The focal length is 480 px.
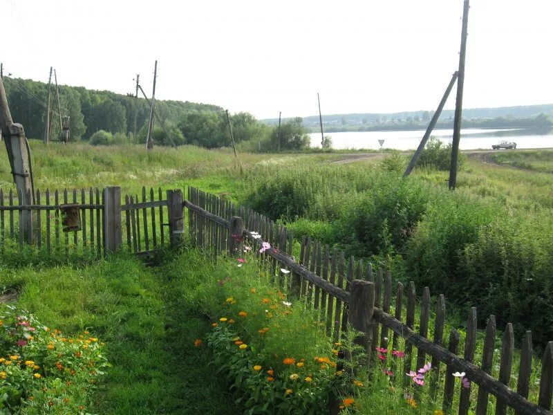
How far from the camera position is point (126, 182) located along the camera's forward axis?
65.3ft

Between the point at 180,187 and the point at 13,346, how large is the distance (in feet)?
45.8

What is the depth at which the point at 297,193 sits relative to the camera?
13.2 meters

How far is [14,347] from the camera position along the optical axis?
168 inches

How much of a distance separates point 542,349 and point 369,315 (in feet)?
13.0

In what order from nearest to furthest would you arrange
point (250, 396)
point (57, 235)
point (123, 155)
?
point (250, 396)
point (57, 235)
point (123, 155)

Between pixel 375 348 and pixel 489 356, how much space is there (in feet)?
3.44

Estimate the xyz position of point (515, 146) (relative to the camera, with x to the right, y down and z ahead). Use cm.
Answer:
(2713, -695, 5475)

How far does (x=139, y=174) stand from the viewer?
23.0m

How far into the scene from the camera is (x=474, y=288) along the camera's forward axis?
7238mm

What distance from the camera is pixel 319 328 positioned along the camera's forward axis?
4.09 m

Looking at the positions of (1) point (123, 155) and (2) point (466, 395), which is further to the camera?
(1) point (123, 155)

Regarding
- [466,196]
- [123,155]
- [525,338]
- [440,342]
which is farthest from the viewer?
[123,155]

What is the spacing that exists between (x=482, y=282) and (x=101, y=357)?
5464mm

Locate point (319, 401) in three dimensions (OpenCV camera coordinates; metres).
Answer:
(0.31, 1.41, 3.51)

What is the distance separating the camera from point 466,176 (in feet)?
76.2

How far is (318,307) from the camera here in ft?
14.3

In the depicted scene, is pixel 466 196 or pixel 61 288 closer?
pixel 61 288

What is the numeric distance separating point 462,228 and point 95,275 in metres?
5.97

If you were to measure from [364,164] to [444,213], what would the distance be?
1847 centimetres

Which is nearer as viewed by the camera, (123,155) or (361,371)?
(361,371)

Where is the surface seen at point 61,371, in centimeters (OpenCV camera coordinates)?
(-190, 145, 427)

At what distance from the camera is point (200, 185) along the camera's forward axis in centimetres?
1905
